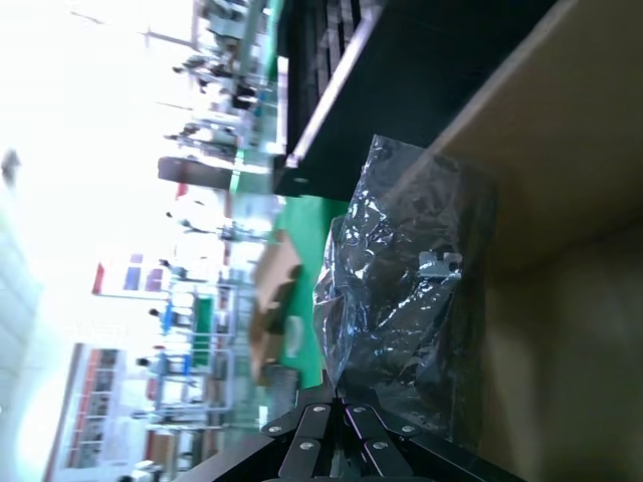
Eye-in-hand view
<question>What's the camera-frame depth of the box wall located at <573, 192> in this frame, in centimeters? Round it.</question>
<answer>Somewhere near 21 cm.</answer>
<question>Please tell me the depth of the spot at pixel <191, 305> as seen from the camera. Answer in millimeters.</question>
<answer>Its depth is about 6720 mm.</answer>
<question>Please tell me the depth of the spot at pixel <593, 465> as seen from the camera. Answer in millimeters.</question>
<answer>246 mm from the camera.</answer>
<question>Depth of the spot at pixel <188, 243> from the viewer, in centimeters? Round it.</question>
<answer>Roughly 710 cm.</answer>
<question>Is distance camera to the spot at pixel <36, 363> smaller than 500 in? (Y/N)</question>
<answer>Y</answer>
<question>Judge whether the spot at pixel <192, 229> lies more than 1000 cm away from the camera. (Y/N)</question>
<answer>N</answer>
